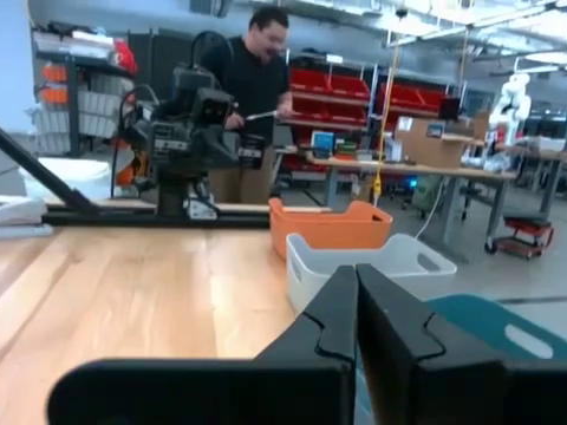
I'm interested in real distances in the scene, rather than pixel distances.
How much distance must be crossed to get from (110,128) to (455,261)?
9.048 feet

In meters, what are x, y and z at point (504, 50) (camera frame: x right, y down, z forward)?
(2.850, -2.094, 4.672)

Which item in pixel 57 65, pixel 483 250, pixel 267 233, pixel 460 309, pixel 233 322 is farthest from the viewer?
pixel 483 250

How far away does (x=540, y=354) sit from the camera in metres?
0.335

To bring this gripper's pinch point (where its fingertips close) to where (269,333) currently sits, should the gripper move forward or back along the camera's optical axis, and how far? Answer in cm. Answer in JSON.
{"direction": "forward", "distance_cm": 32.9}

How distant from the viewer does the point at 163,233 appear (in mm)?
715

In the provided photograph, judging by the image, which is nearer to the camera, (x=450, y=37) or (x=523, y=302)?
(x=523, y=302)

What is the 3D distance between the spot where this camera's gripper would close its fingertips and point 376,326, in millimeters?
30

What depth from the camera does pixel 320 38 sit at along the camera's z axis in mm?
4747

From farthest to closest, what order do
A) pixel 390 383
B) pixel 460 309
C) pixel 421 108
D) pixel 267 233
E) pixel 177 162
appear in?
1. pixel 421 108
2. pixel 267 233
3. pixel 177 162
4. pixel 460 309
5. pixel 390 383

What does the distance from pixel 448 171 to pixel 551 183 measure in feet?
4.925

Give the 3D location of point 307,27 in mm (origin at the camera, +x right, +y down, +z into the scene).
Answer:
(306, -2282, 4706)

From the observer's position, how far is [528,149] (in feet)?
10.509

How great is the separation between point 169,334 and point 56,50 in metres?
2.529

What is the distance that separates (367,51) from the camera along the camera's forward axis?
4842 millimetres

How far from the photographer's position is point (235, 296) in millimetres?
511

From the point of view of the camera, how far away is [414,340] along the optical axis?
0.203 feet

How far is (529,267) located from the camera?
3020 millimetres

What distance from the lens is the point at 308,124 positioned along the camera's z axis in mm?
4061

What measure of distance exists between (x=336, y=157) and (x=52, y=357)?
235.1 cm

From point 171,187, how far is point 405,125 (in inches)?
95.87

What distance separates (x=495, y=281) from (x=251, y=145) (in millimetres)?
2708

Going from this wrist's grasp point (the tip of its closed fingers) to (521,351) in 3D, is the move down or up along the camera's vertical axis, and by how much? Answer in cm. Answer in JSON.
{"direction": "down", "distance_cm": 11.4}

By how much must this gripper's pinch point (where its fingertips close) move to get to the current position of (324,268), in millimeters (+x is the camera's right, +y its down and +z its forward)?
(39, 61, 437)

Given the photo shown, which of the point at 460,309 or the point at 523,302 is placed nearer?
the point at 460,309

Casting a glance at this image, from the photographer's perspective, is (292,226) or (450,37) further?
(450,37)

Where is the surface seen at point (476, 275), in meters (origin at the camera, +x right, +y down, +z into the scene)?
(1.462, 0.478, 2.769)
